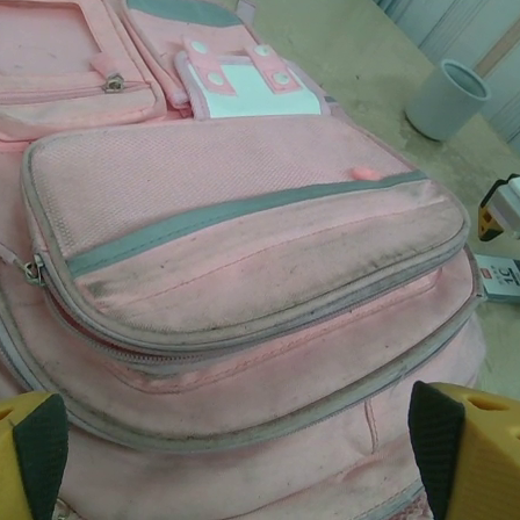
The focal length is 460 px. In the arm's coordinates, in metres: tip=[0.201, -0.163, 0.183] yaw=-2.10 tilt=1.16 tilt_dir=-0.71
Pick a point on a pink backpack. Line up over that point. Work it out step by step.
Pink backpack: pixel (149, 230)
Spot straight below the gripper: (132, 498)
Offset right in the picture ≈ -0.016 m, after correcting for the viewing angle (in raw pixels, the point is right of the landing spot)
Offset up in the picture ≈ 0.091 m
Picture right, in the arm's axes = (cos(yaw), sin(yaw)) = (cos(-2.10), sin(-2.10)) = (-0.505, -0.863)
Picture up, in the arm's axes = (-sin(yaw), cos(yaw)) = (0.863, -0.505)
Move = offset right · picture right + offset up · picture up = -0.016 · (-0.505, -0.863) + 0.091 · (0.863, -0.505) = (0.087, -0.032) m
Target = tip + move = (0.201, -0.163) + (0.087, -0.032) = (0.288, -0.195) m
Length of the move = √(0.087² + (-0.032)²) = 0.093 m
Lined up before moving (within 0.02 m)? 0.093 ≥ 0.02, so no
